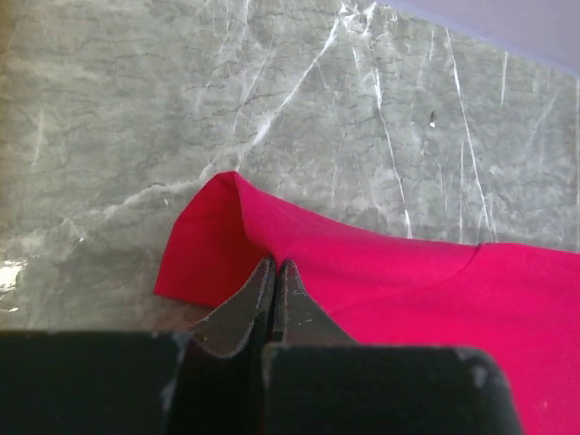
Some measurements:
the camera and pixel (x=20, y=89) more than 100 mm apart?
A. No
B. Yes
B
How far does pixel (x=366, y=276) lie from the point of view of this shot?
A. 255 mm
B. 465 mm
A
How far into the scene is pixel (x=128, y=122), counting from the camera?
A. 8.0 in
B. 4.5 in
A
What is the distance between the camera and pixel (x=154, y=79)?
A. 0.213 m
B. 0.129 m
A
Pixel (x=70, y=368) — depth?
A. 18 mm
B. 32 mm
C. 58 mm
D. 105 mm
B
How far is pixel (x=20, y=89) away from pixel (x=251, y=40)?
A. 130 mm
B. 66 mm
A
